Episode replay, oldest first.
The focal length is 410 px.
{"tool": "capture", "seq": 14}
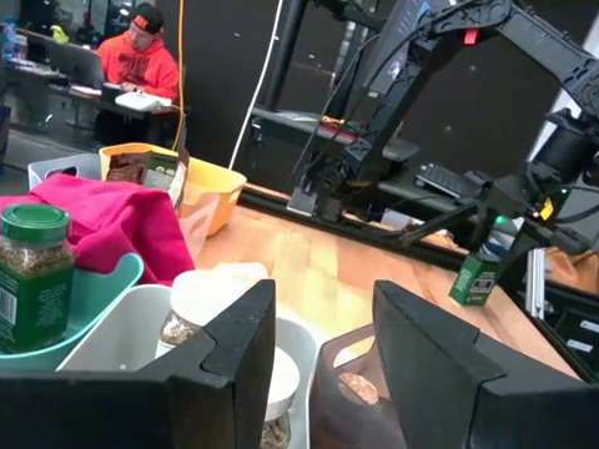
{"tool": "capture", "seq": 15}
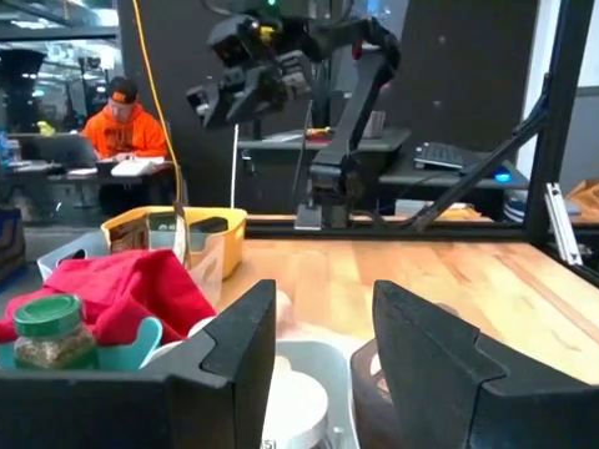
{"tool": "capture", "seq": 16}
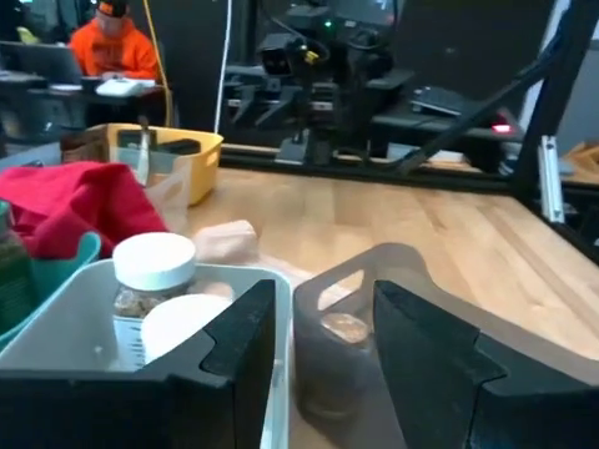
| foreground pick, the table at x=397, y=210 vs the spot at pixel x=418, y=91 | the table at x=397, y=210 |
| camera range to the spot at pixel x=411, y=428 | 0.08 m |
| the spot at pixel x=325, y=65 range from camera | 0.61 m |
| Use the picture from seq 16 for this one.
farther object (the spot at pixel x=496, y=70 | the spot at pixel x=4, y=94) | the spot at pixel x=496, y=70 |
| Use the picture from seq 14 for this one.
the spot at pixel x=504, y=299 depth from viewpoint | 0.76 m |
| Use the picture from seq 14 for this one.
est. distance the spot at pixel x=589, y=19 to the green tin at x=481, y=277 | 3.19 m |
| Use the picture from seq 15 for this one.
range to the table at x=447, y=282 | 0.62 m |
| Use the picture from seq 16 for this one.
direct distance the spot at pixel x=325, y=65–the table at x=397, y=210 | 0.25 m |
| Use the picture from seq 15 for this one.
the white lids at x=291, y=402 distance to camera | 0.19 m |
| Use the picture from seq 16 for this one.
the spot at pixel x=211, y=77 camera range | 3.20 m |
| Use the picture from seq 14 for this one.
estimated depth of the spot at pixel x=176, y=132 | 2.62 m |
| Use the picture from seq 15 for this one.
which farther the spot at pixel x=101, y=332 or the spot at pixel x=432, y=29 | the spot at pixel x=432, y=29 |
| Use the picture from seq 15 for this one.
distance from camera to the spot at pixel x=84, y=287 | 0.39 m |
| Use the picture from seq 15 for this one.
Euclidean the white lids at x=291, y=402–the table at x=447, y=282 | 0.48 m |
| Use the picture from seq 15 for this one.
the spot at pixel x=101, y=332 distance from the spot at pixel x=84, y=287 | 0.07 m |
